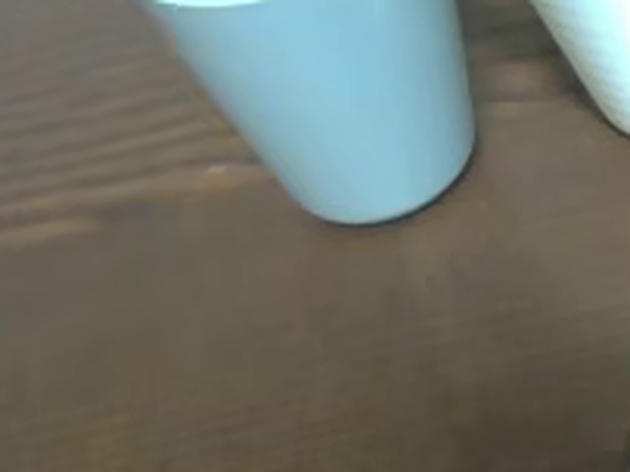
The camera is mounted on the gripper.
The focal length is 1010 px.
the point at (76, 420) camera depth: 279 mm
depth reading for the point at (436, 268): 271 mm
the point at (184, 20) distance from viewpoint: 240 mm
